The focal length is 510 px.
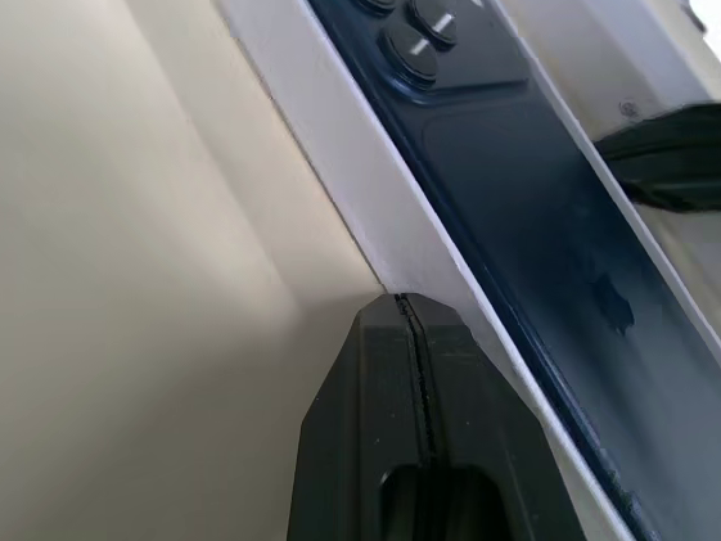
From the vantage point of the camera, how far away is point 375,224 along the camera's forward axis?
106 millimetres

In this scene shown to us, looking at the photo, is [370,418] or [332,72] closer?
[370,418]

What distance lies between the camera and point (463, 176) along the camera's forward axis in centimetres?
10.5

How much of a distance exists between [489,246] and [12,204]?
0.08 metres

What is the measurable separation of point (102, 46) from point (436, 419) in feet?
0.32

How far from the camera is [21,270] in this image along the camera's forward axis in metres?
0.08

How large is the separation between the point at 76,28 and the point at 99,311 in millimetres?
62

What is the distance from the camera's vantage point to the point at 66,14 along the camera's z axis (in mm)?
101

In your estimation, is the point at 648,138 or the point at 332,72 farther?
the point at 648,138

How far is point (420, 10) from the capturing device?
11.5cm

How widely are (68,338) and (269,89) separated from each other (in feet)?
0.23

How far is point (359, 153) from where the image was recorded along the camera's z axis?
10.4 centimetres

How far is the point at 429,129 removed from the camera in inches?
4.14

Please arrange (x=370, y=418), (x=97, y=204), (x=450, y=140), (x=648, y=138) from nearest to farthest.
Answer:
(x=370, y=418), (x=97, y=204), (x=450, y=140), (x=648, y=138)

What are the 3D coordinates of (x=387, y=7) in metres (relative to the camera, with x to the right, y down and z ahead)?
(0.006, -0.058, 0.110)

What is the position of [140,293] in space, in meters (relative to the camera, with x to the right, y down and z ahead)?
(-0.037, 0.004, 0.084)

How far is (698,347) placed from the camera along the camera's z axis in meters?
0.15

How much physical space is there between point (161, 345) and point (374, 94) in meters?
0.06

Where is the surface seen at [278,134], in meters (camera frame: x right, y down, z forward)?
(-0.019, -0.031, 0.116)

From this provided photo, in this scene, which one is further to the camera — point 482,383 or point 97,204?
point 97,204

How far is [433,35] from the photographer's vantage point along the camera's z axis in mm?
116

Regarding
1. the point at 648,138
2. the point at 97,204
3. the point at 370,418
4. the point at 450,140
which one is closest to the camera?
the point at 370,418

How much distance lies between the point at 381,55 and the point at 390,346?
0.214 ft
